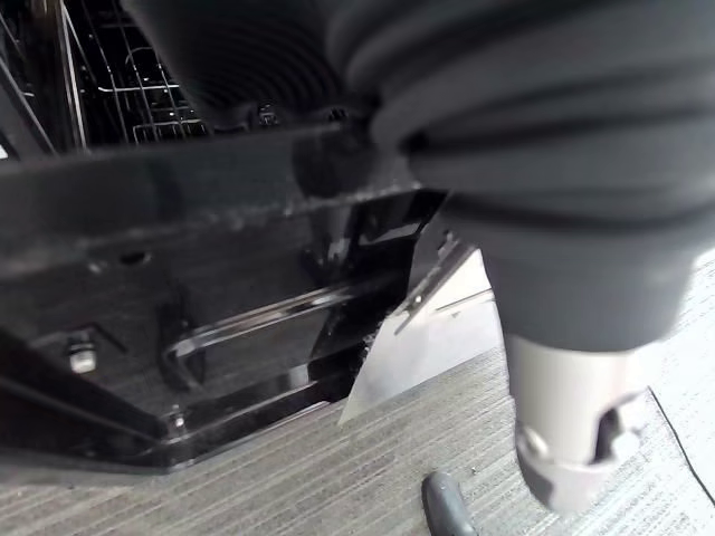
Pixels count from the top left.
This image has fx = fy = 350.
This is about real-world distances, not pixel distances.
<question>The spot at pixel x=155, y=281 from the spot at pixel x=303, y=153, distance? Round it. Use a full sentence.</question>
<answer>In the real scene, the spot at pixel x=155, y=281 and the spot at pixel x=303, y=153 are separated by 4 centimetres, point to point.</answer>
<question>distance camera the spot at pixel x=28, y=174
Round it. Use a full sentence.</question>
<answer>In camera coordinates, the spot at pixel x=28, y=174 has a depth of 5 centimetres.</answer>
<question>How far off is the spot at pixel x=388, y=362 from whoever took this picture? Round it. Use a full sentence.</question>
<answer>The estimated depth of the spot at pixel x=388, y=362 from the camera is 18 centimetres.</answer>
